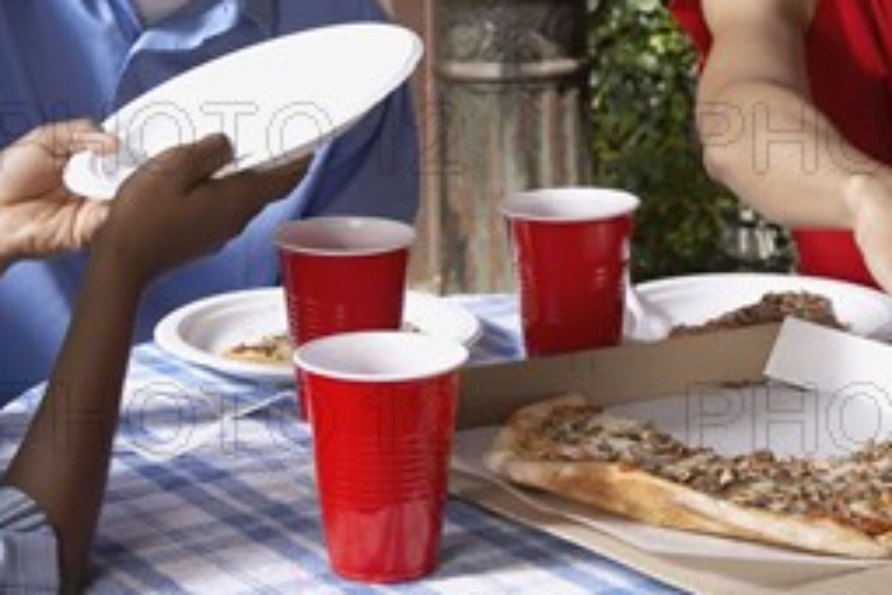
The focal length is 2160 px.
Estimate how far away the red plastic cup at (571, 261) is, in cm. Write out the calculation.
Endpoints: (571, 186), (571, 353)
Real span ≈ 13.8 cm
Span in pixels = 353 - 186 = 167 px
Distance = focal length · real span / span in pixels = 2160 · 13.8 / 167 = 178.5 cm
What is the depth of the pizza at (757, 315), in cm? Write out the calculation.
Endpoints: (669, 332), (845, 324)
Real span ≈ 15.0 cm
Span in pixels = √((845 - 669)² + (332 - 324)²) = 176 px
Distance = focal length · real span / span in pixels = 2160 · 15.0 / 176 = 184.1 cm
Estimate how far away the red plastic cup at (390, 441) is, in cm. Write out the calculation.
Endpoints: (379, 330), (379, 583)
Real span ≈ 15.9 cm
Span in pixels = 583 - 330 = 253 px
Distance = focal length · real span / span in pixels = 2160 · 15.9 / 253 = 135.7 cm
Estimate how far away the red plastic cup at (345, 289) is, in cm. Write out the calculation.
Endpoints: (274, 246), (413, 246)
Real span ≈ 11.1 cm
Span in pixels = 413 - 274 = 139 px
Distance = focal length · real span / span in pixels = 2160 · 11.1 / 139 = 172.5 cm
